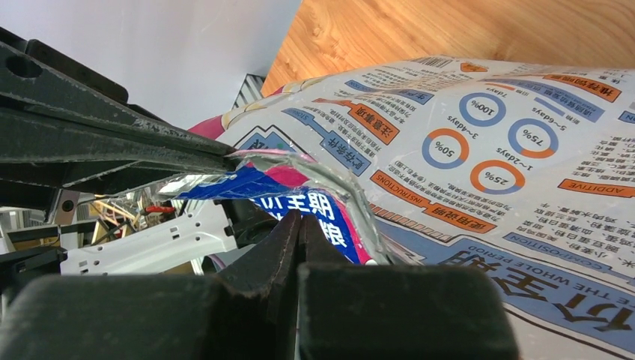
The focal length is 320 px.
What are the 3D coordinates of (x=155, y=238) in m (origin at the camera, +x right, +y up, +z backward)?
(-0.196, -0.074, -0.395)

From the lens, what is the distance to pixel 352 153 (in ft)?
0.616

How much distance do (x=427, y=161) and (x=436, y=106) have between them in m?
0.032

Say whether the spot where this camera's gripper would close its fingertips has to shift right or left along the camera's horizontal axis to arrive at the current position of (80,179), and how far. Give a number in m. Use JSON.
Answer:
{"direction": "left", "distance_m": 0.104}

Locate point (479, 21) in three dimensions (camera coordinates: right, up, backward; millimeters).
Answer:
(167, 158, -321)

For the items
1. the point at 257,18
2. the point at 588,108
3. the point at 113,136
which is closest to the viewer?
the point at 113,136

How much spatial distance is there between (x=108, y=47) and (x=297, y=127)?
462mm

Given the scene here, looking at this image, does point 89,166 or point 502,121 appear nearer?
point 89,166

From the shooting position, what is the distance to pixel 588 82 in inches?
7.07

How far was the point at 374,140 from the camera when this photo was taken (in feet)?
0.611

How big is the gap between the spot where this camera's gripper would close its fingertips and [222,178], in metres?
0.046

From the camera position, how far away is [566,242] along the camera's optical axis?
0.395 ft

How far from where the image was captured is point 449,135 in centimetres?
17.8

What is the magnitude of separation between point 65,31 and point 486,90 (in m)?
0.550

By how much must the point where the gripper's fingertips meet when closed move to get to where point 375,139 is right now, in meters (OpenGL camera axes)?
(0.041, 0.040, -0.037)

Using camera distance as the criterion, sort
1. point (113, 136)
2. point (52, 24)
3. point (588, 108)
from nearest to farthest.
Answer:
1. point (113, 136)
2. point (588, 108)
3. point (52, 24)

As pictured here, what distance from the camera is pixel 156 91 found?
1.944 ft

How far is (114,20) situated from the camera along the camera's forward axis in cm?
47.0

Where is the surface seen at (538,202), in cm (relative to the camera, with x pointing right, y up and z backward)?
(10.0, -1.1, -14.2)

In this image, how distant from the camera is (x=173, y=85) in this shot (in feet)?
1.968

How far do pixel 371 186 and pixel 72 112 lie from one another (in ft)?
0.463

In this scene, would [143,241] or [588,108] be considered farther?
[143,241]

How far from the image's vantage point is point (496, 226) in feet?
0.454

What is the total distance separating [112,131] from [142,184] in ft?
0.142

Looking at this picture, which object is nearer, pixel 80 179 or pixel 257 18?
pixel 80 179

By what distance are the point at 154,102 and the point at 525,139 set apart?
0.620m

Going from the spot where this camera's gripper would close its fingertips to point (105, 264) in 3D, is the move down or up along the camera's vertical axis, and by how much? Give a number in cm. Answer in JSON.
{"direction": "down", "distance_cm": 8.2}
